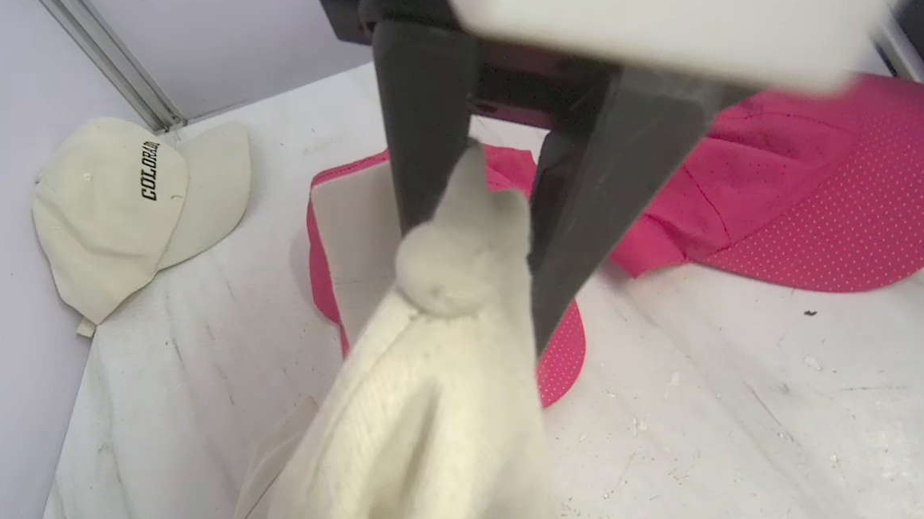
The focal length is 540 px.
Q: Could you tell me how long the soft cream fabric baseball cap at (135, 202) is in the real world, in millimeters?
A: about 245 millimeters
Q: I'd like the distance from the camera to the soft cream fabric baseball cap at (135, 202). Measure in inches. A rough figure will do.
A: about 22 inches
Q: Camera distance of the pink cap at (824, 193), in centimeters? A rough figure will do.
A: about 34 centimeters
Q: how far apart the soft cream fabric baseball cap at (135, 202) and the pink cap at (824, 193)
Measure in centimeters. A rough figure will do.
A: about 58 centimeters
